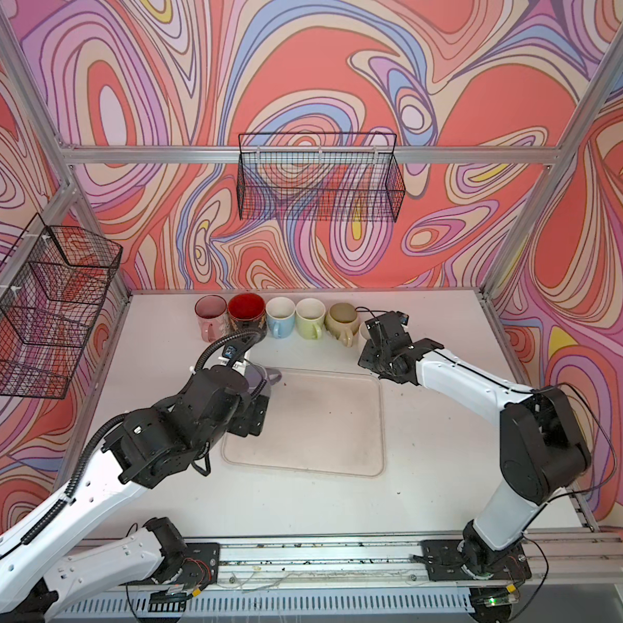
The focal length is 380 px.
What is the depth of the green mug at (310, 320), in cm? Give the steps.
Edges: (310, 298), (310, 341)
Physical size: about 11.9 cm
Size in pixels = 341 - 298 = 43 px
Depth = focal length * physical size / size in pixels = 380 * 11.9 / 43 = 105.2 cm
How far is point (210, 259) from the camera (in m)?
1.18
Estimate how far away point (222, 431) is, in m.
0.55
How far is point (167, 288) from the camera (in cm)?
126.2
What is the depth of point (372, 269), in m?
1.22
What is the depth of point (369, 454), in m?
0.89
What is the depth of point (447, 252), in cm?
116.7
